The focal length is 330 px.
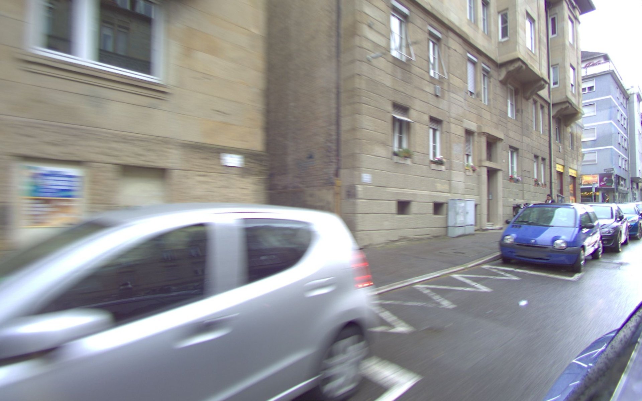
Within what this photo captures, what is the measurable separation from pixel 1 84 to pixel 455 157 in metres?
12.6

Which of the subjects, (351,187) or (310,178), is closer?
(351,187)

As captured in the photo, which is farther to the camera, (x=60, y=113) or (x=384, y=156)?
(x=384, y=156)

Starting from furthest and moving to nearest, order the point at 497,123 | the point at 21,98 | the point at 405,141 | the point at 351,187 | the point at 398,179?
the point at 497,123 → the point at 405,141 → the point at 398,179 → the point at 351,187 → the point at 21,98

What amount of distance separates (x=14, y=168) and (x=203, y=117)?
2876mm

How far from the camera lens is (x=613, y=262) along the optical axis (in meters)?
8.04

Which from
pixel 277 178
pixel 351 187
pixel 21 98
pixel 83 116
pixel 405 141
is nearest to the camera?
pixel 21 98

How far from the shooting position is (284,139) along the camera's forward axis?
11.8 meters

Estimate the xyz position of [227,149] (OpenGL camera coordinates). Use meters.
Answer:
(-1.76, 0.91, -6.58)

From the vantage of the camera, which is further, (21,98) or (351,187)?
(351,187)

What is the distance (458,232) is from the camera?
11987 millimetres

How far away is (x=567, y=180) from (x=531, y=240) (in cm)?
2063

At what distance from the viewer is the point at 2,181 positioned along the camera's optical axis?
444 cm

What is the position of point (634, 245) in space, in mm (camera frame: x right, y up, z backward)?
(10349, -1544, -10826)

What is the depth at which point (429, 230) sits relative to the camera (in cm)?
1134

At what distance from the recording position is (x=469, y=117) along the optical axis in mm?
13690

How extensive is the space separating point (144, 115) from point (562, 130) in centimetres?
2724

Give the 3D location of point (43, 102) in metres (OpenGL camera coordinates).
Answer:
(-3.95, 1.31, -4.79)

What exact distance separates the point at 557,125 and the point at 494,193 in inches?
437

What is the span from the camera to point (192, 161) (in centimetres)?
613

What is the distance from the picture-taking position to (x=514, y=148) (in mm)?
17475

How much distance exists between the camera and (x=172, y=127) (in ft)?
19.5

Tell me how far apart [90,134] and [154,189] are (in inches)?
50.0
